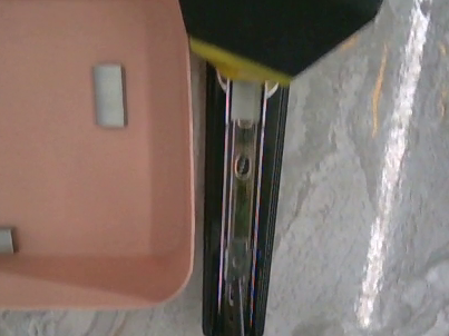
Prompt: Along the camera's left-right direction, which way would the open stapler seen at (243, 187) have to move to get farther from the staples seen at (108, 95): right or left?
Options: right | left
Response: right

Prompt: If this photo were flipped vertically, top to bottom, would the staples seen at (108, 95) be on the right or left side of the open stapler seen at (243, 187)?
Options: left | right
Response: left

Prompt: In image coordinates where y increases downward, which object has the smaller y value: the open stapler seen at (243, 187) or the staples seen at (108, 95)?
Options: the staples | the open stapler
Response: the staples

